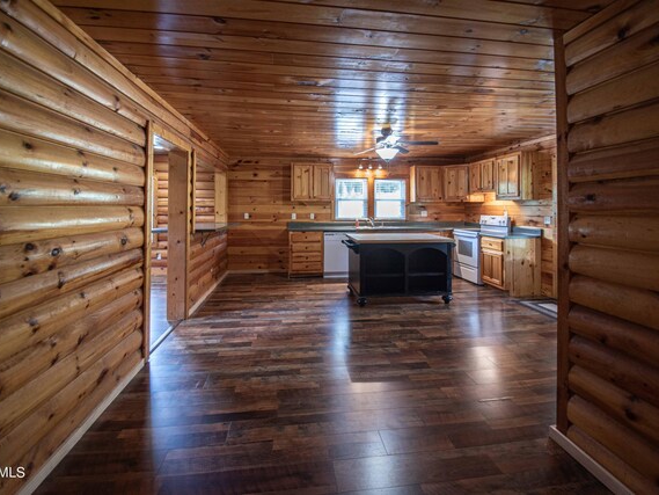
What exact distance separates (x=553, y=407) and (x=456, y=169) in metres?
5.25

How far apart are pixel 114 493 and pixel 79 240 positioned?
50.8 inches

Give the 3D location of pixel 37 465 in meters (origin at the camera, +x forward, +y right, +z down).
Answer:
(1.59, -1.37, 1.03)

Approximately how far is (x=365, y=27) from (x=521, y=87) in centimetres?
192

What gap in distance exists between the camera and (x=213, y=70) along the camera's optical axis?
2.71 m

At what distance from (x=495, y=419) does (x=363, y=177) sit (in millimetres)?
5748

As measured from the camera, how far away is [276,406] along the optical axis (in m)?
2.21

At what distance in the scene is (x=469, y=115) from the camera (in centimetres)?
403

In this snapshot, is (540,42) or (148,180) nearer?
(540,42)

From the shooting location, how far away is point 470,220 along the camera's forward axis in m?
7.15

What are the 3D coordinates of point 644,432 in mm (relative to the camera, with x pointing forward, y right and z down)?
(1374, 1319, 776)

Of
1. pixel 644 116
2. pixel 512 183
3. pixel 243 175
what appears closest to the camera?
pixel 644 116

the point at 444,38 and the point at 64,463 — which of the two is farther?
the point at 444,38

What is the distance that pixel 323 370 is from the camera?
8.88ft

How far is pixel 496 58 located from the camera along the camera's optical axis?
2.48m

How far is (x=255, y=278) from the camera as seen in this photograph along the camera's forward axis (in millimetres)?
6485

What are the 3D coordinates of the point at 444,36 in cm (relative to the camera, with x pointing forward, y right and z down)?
(214, 74, -136)

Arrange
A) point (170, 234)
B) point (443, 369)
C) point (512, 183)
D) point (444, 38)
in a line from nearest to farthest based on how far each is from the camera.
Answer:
point (444, 38) → point (443, 369) → point (170, 234) → point (512, 183)

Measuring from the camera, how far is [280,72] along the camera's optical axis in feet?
8.96

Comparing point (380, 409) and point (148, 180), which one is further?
point (148, 180)

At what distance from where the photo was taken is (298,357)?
2956mm

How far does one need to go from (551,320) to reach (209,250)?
4777 mm

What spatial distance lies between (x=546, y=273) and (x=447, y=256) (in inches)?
65.0
